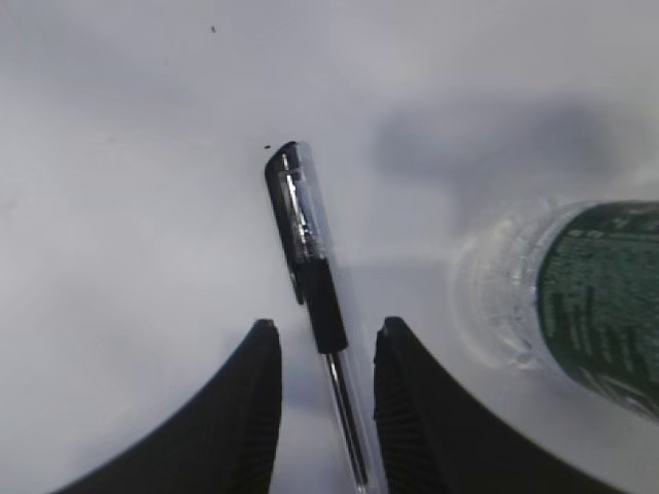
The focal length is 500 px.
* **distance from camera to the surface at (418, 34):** 0.179 m.
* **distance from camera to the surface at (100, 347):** 0.159 m.
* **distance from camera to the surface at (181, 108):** 0.164 m.
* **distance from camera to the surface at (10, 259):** 0.155 m.
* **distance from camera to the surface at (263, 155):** 0.168 m.
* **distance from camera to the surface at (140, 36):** 0.163 m.
